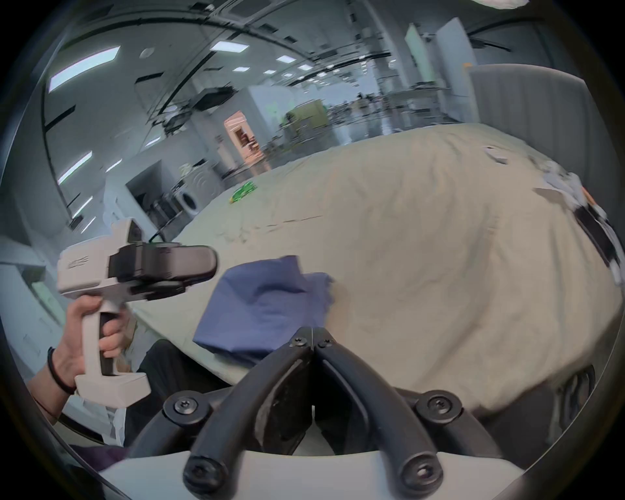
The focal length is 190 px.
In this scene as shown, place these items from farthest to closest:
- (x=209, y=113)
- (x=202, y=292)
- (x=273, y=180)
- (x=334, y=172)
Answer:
(x=209, y=113)
(x=273, y=180)
(x=334, y=172)
(x=202, y=292)

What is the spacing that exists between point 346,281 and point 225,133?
851.1 cm

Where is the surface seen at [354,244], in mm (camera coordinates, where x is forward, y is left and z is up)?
(322, -75, 10)

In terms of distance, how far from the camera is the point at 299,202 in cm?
54.6

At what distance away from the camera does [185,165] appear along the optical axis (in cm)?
241.2

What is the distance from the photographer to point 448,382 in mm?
119

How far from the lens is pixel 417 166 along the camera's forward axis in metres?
0.445

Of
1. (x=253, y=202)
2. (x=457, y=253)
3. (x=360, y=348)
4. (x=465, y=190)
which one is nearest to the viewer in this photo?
(x=360, y=348)

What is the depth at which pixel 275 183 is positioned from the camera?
83.9 cm

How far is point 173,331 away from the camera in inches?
13.21

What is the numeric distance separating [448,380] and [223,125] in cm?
876.1

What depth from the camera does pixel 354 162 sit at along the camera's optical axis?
2.104ft

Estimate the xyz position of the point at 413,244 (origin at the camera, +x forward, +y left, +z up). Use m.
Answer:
(0.268, -0.162, 0.009)

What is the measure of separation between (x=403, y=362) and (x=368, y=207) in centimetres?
31.4

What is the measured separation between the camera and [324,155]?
0.912m

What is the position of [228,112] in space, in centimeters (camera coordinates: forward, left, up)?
(558.9, 340.0, 553.8)

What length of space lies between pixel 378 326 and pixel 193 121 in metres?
8.963

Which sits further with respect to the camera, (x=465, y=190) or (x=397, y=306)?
(x=465, y=190)

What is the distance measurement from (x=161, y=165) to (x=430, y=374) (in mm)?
8414

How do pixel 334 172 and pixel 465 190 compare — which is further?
pixel 334 172

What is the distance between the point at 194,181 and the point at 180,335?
2.758 m

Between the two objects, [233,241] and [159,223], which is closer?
[233,241]

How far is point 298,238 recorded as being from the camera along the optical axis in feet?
1.320
